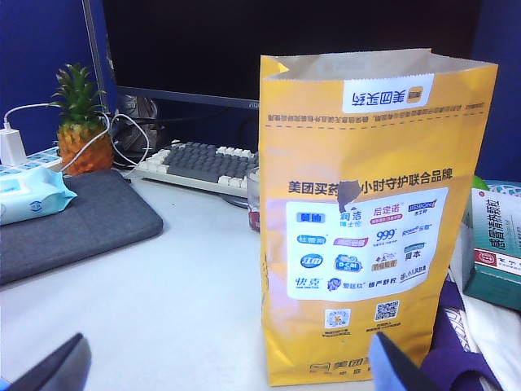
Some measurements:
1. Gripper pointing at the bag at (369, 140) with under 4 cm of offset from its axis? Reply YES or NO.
NO
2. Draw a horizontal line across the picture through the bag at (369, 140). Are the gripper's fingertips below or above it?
below
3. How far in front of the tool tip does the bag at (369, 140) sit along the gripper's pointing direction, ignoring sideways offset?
0.151 m
